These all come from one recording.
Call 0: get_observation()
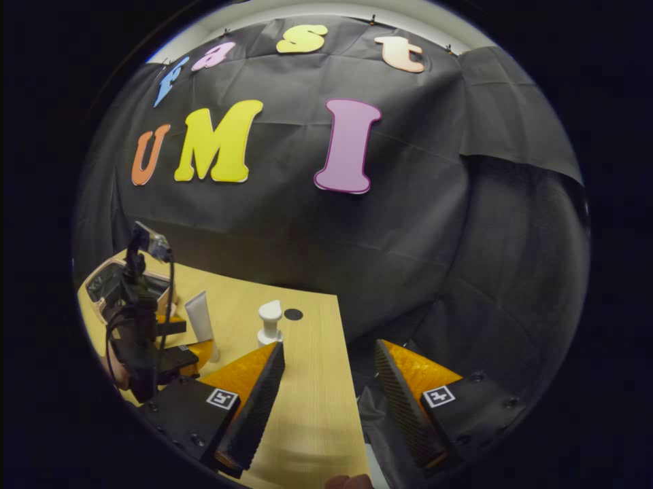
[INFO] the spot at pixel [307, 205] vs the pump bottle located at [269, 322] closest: pump bottle located at [269, 322]
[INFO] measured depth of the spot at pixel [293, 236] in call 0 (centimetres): 72.9
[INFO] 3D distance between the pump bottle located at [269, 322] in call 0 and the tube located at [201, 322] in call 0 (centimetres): 14.2
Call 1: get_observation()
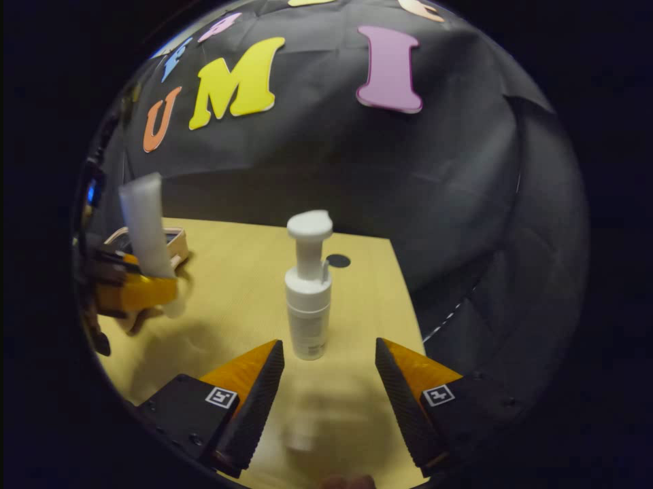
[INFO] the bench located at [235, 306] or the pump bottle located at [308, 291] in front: pump bottle
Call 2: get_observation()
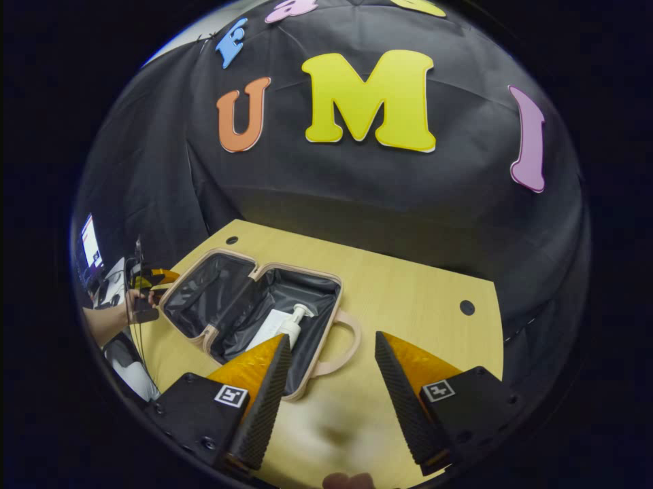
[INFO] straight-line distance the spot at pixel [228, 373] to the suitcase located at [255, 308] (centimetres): 41.5
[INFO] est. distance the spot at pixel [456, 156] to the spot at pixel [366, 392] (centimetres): 64.7
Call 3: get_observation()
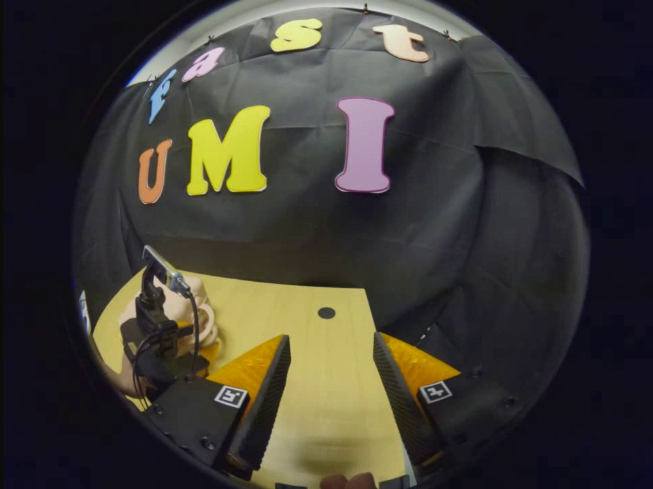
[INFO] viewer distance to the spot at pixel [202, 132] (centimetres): 62.0
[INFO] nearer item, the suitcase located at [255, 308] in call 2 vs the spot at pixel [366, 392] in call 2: spot at pixel [366, 392] in call 2
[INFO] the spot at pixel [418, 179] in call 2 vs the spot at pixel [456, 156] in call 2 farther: spot at pixel [418, 179] in call 2
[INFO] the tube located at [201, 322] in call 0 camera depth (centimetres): 35.0
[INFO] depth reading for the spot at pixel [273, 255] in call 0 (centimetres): 75.0
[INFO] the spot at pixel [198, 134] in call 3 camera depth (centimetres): 62.0
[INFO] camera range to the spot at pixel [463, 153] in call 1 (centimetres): 51.3
